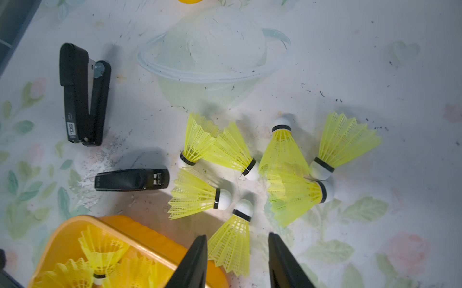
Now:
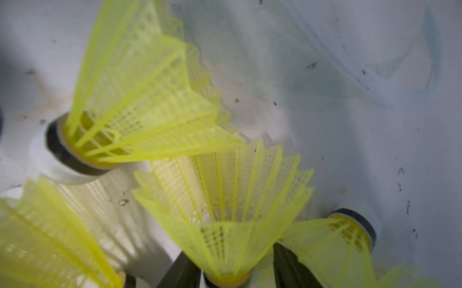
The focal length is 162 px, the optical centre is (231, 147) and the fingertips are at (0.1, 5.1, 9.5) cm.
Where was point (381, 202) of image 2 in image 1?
[303, 103]
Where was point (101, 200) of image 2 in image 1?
[199, 175]
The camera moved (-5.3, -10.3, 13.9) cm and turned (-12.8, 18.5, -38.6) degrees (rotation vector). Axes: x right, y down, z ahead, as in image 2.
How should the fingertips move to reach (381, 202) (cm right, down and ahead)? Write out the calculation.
Same point in image 1: (303, 103)
Lens distortion: small
Without the rotation = (303, 103) rotated by (12.8, -18.5, 38.6) degrees = (274, 108)
Disparity in x = 274 - 381 = -107 px
Pixels from centre = 274 - 231 = 43 px
Depth = (focal length * move right - pixels from centre * move ahead) / disparity = (162 * (-5.3) - 43 * 13.9) / (-107) = (-858.6 - 597.7) / (-107) = -1456.3 / (-107) = 13.6 cm
Right of the camera: about 12.6 cm
Down from the camera: about 4.3 cm
Offset = (right, down, depth) - fingertips = (12.6, 4.3, 13.6) - (0.1, 5.1, 9.5) = (12.5, -0.8, 4.1) cm
Between the fingers? no
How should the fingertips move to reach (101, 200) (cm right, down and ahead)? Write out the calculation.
Same point in image 1: (199, 175)
Lens distortion: small
Without the rotation = (199, 175) rotated by (12.8, -18.5, 38.6) degrees = (143, 94)
Disparity in y = 94 - 200 = -106 px
Pixels from centre = 94 - 147 = -53 px
Depth = (focal length * move down - pixels from centre * move ahead) / disparity = (162 * (-10.3) - (-53) * 13.9) / (-106) = (-1668.6 - (-736.7)) / (-106) = -931.9 / (-106) = 8.8 cm
Right of the camera: about -7.1 cm
Down from the camera: about 2.7 cm
Offset = (right, down, depth) - fingertips = (-7.1, 2.7, 8.8) - (0.1, 5.1, 9.5) = (-7.2, -2.4, -0.7) cm
Between the fingers? no
